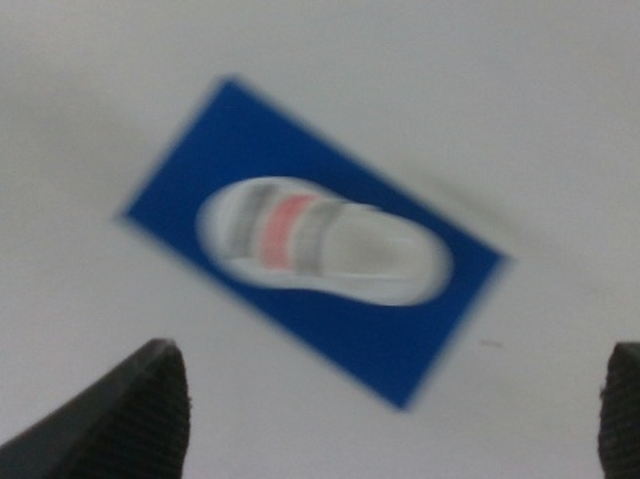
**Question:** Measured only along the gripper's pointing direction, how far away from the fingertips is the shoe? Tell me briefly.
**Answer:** Estimated 22.8 centimeters.

